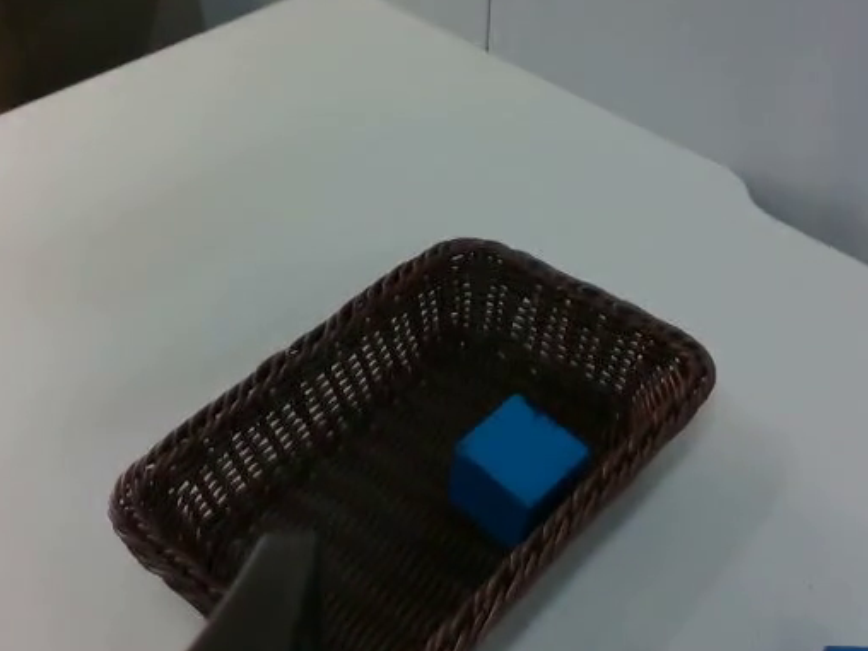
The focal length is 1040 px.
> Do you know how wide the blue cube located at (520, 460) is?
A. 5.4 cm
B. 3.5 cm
A
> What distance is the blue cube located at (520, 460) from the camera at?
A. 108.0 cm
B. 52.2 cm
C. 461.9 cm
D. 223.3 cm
B
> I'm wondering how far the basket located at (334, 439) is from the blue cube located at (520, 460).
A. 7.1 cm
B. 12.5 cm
B
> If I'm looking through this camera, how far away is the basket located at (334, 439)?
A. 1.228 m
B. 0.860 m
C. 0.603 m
C
